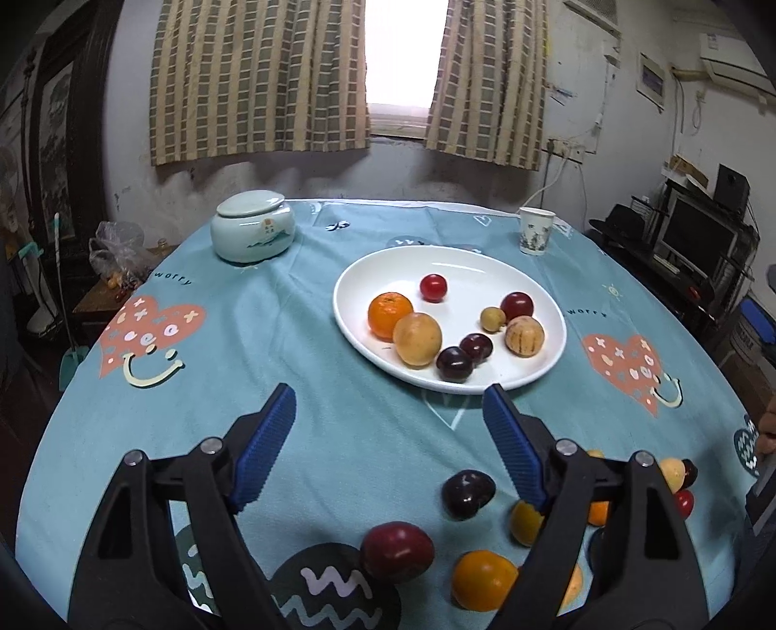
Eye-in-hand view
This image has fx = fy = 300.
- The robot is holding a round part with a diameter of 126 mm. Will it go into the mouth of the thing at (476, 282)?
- yes
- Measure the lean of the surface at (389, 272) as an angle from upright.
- approx. 60°
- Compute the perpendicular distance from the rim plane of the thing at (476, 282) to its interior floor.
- approx. 30 mm
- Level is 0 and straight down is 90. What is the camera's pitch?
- approx. 38°
